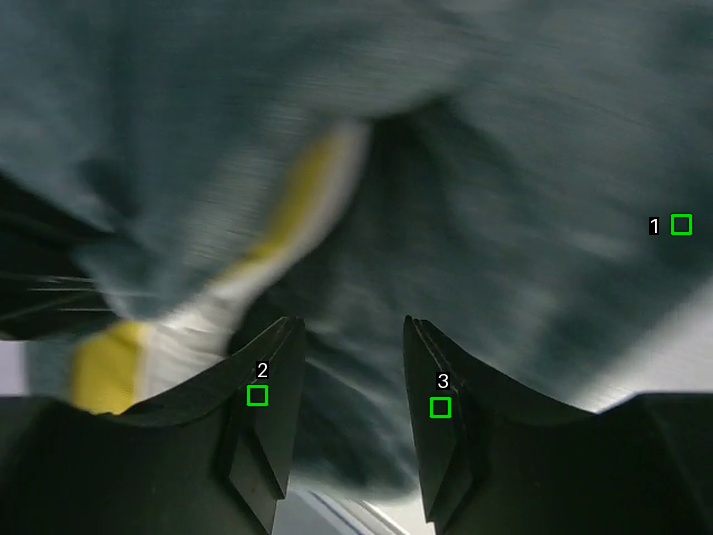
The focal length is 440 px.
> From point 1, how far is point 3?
129 millimetres.
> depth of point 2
85 millimetres.
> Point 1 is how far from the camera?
157 millimetres.
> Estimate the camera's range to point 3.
90 millimetres.
